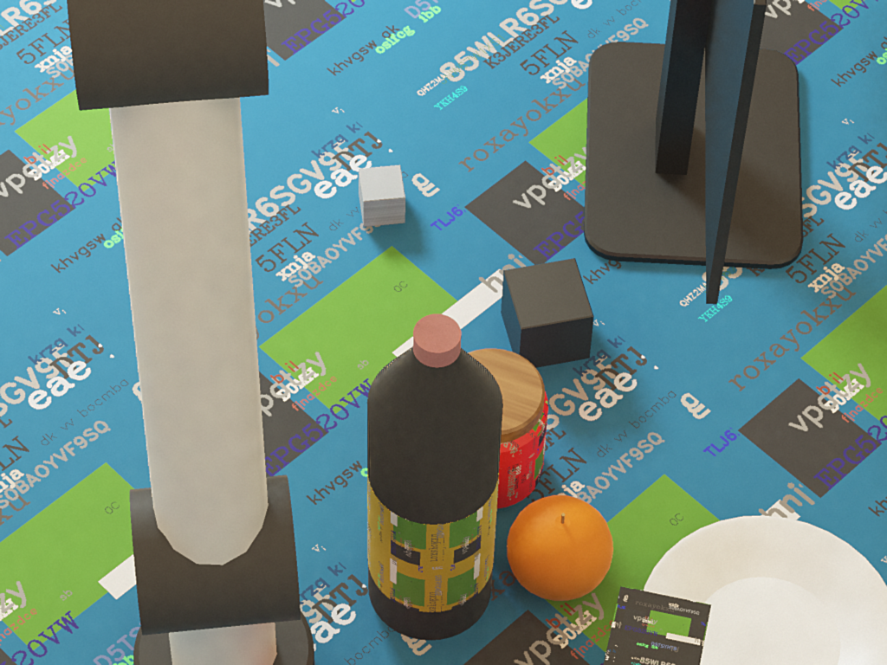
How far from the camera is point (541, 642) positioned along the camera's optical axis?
2.003 meters

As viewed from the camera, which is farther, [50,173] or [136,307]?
[50,173]

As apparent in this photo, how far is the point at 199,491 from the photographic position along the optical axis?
1.756 meters

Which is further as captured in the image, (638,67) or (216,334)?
(638,67)

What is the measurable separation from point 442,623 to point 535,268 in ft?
0.969

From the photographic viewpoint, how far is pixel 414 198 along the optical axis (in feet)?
7.320

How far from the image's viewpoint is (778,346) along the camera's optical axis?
2.155m

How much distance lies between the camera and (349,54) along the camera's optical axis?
2.316 meters

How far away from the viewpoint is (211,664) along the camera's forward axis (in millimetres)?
1899

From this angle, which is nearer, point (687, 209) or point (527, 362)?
point (527, 362)

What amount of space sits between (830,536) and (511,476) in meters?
0.232

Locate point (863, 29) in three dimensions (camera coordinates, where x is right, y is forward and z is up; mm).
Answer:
(346, 2343, 249)

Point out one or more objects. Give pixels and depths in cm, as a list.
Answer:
- block [547,313]: 210.1 cm
- monitor [668,145]: 221.0 cm

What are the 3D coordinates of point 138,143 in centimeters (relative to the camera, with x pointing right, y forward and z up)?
(-16.8, 156.5, 10.4)

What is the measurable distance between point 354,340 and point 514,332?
0.123 meters

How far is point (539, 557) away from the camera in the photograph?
6.479 feet

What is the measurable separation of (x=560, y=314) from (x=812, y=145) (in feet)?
0.991

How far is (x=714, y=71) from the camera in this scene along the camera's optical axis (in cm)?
203.1
